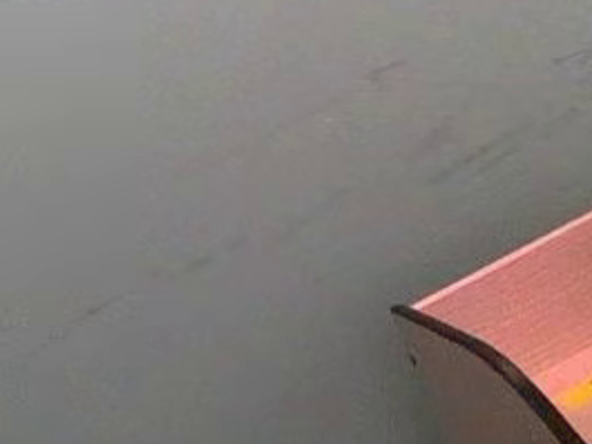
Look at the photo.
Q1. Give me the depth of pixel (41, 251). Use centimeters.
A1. 40.2 centimeters

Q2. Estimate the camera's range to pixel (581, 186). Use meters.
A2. 0.500 meters

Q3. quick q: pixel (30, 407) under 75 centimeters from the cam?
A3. Yes

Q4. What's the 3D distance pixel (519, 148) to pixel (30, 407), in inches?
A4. 11.3 inches

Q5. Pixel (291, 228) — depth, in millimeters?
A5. 444 millimeters

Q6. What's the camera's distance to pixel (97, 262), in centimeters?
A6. 41.2 centimeters

